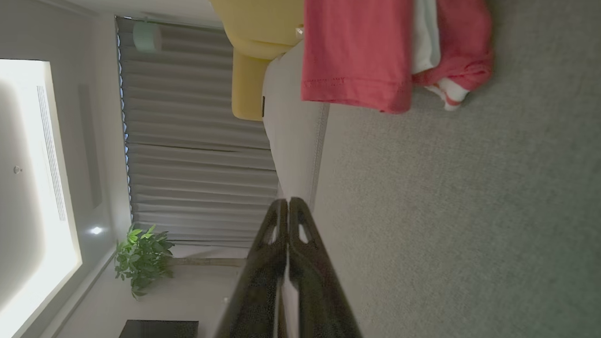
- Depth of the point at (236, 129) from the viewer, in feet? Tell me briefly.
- The depth is 12.7 feet.
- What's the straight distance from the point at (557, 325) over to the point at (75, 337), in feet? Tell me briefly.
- Approximately 11.8 feet.
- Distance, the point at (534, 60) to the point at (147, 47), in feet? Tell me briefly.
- ~11.6 feet
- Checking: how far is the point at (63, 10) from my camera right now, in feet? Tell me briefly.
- Around 8.9 feet.
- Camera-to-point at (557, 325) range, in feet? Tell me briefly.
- Looks like 0.3 feet.
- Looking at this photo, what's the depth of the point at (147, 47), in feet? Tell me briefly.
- Somewhere near 9.7 feet.
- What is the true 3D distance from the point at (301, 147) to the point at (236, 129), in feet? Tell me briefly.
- About 10.9 feet, straight-line.
